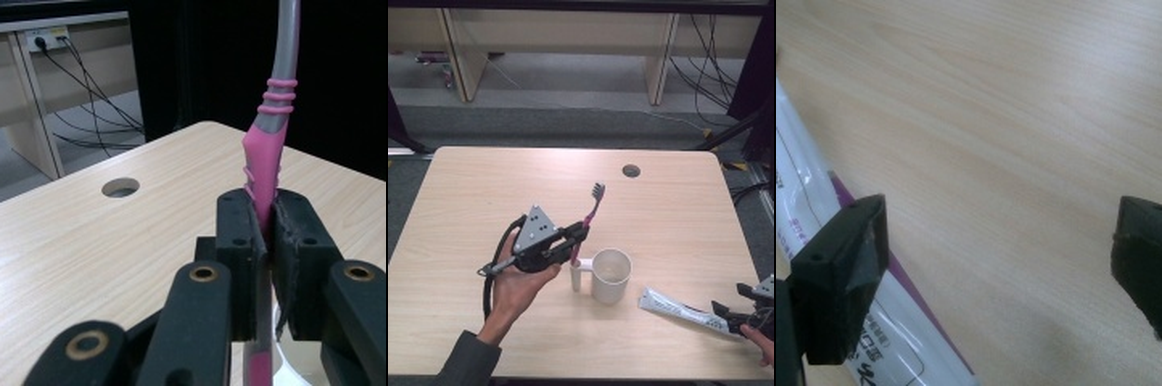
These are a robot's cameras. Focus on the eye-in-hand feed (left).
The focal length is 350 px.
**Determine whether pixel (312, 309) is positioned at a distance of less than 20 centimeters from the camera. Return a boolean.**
True

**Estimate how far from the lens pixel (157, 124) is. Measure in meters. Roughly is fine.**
Close to 1.57 meters.

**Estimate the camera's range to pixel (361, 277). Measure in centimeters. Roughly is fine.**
It's 7 centimeters away.

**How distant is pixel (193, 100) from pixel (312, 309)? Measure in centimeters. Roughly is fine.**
It comes to 104 centimeters.

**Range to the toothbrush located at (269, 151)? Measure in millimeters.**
Estimated at 91 millimeters.

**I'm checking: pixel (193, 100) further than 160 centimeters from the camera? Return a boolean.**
False

